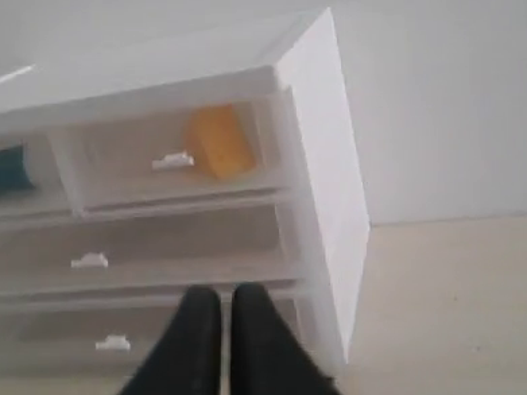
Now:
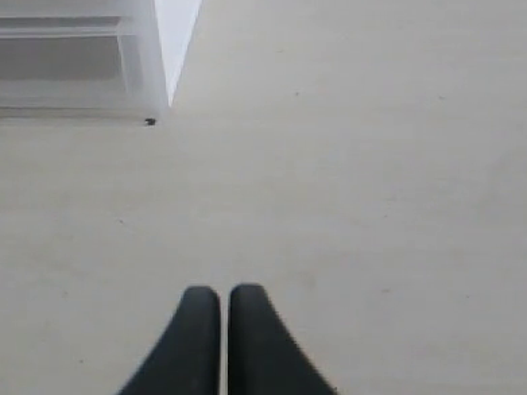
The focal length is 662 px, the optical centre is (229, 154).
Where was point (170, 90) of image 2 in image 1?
[345, 346]
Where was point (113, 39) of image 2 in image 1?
[290, 302]
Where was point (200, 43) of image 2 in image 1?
[370, 292]
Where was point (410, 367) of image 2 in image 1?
out of view
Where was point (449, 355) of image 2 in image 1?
out of view
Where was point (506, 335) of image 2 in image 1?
out of view
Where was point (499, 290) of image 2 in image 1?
out of view
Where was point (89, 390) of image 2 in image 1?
out of view
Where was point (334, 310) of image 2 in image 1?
out of view
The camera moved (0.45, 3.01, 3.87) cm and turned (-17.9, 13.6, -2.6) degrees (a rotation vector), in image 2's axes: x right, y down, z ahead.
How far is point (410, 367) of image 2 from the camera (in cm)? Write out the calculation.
Same point in image 1: out of view, so can't triangulate
Estimated depth ≈ 30.5 cm
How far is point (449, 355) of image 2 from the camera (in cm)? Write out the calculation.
Same point in image 1: out of view, so can't triangulate
Estimated depth ≈ 31.0 cm
